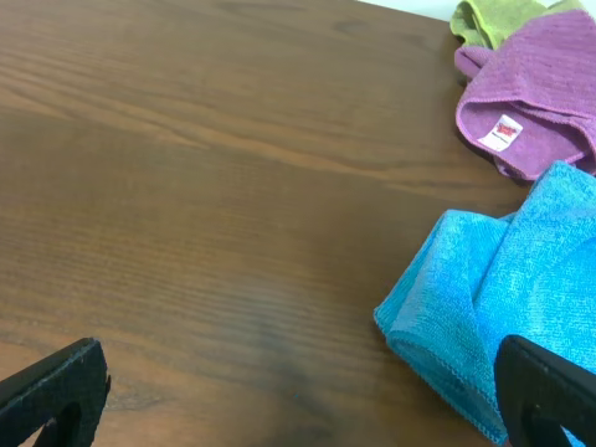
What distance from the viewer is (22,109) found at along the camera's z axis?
0.304 m

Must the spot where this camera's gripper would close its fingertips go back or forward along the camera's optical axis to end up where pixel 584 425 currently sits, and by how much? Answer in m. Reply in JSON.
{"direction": "back", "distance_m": 0.027}

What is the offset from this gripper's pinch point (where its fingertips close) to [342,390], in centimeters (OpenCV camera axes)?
(2.4, 5.4, 11.7)

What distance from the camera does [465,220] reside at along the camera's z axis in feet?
0.798

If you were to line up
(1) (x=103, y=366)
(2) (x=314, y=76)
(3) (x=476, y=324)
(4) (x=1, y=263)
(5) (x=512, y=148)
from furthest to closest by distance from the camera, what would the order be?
(2) (x=314, y=76), (5) (x=512, y=148), (4) (x=1, y=263), (3) (x=476, y=324), (1) (x=103, y=366)

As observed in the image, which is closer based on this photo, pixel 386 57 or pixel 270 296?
pixel 270 296

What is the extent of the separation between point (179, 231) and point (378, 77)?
275mm

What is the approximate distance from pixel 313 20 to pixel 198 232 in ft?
1.113

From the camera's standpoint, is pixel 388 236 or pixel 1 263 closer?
pixel 1 263

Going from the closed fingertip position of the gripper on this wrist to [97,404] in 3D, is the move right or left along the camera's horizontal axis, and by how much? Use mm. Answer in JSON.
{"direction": "left", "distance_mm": 45}

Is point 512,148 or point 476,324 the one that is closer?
point 476,324

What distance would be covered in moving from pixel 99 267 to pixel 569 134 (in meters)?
0.371

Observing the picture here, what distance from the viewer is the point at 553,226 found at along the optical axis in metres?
0.226

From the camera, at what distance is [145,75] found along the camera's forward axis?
1.169 feet

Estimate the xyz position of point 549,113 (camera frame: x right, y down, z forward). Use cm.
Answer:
(21.1, -9.2, 33.7)

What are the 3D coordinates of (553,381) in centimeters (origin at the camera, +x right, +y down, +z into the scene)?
(4.8, 3.0, 7.5)

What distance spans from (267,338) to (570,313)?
0.560 feet

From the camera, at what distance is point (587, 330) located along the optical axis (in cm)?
22.4

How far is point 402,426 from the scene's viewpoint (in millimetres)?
206

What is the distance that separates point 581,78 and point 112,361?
0.415 meters

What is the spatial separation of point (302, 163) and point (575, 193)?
0.601 ft

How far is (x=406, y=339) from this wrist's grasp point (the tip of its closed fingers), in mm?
116

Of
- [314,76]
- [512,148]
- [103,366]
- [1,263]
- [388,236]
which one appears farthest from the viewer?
[314,76]

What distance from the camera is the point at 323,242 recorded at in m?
0.272

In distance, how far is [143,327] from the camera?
0.216 meters

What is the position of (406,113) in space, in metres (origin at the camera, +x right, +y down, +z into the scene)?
(0.104, -0.105, 0.385)

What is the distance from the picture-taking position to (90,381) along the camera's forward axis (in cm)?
8.9
